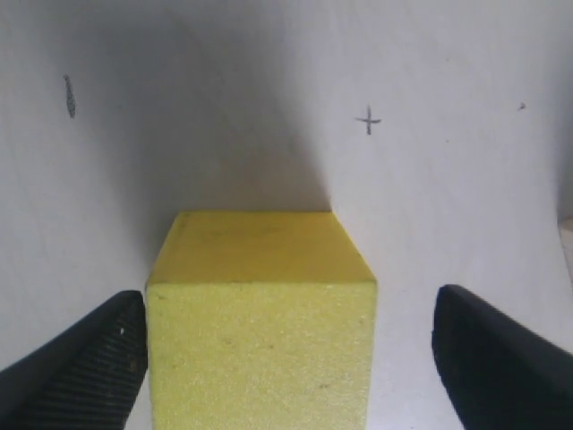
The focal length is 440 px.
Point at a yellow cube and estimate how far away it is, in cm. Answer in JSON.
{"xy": [261, 345], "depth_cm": 11.7}
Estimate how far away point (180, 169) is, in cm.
16.4
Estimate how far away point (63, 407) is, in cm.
7.2
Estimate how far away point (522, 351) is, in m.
0.09
